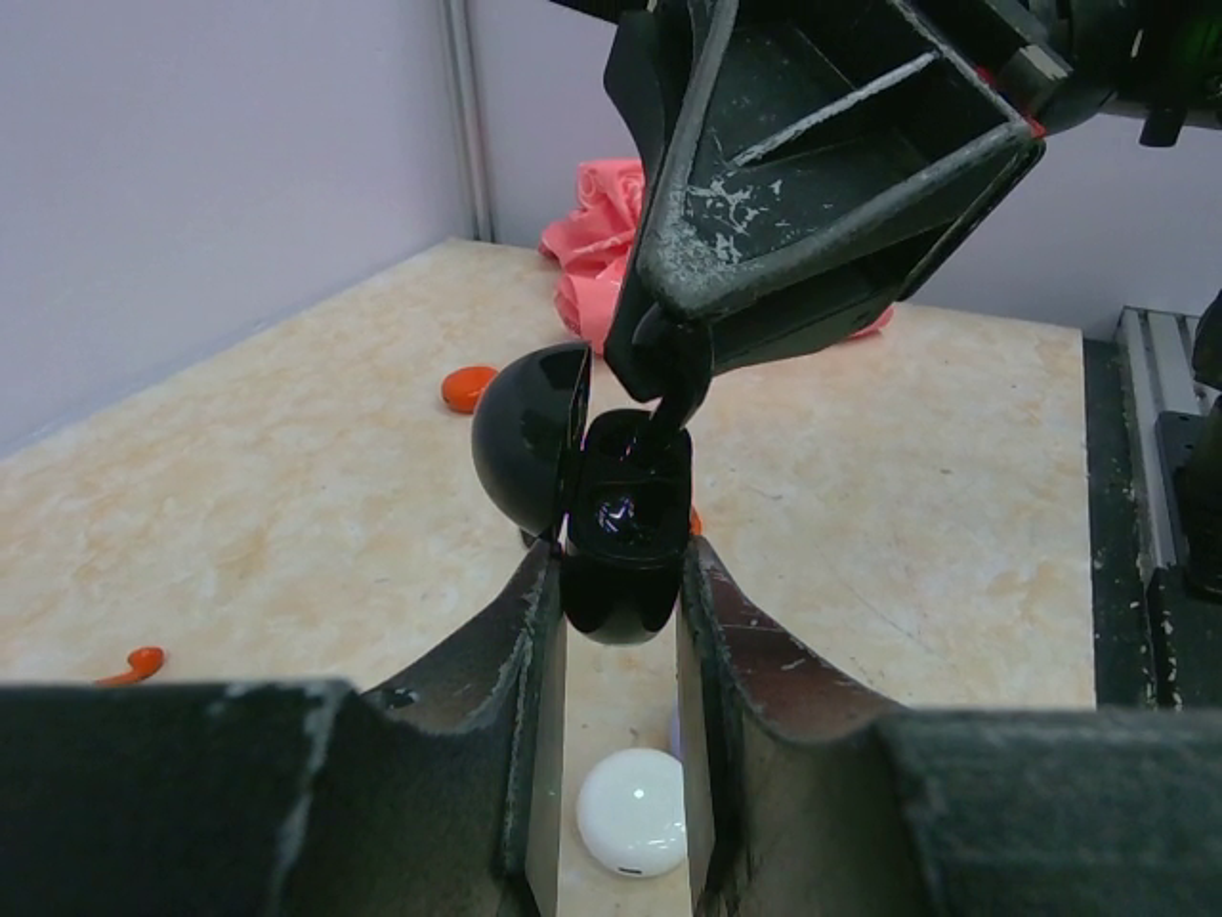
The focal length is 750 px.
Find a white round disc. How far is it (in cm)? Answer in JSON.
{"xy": [631, 803], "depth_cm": 28.6}
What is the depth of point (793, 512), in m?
0.463
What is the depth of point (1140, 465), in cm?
50.0
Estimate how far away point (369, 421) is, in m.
0.569
